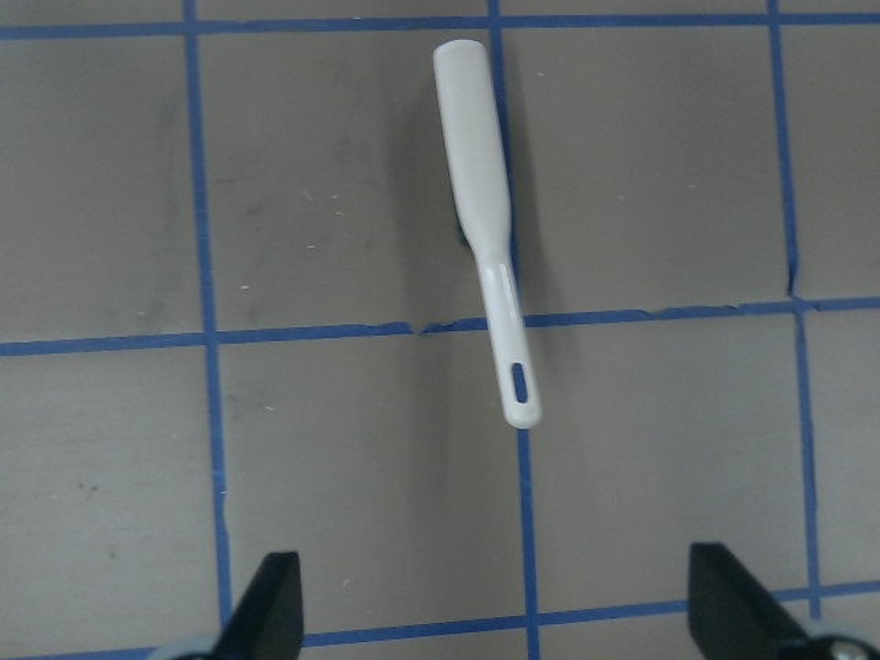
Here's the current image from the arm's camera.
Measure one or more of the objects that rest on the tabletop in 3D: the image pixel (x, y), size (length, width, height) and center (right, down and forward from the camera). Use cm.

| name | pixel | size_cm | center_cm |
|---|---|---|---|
| white plastic spatula | [464, 81] | [26.6, 3.9, 8.8] | [3.2, -6.9, 45.9] |

